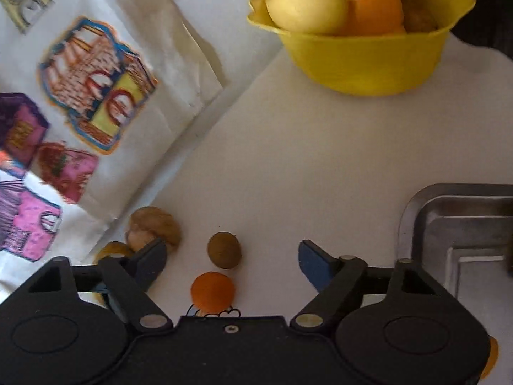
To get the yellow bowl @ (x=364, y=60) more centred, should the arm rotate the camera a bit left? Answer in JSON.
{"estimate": "no"}
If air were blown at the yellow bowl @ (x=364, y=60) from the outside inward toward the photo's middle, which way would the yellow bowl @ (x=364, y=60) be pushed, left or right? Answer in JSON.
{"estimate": "left"}
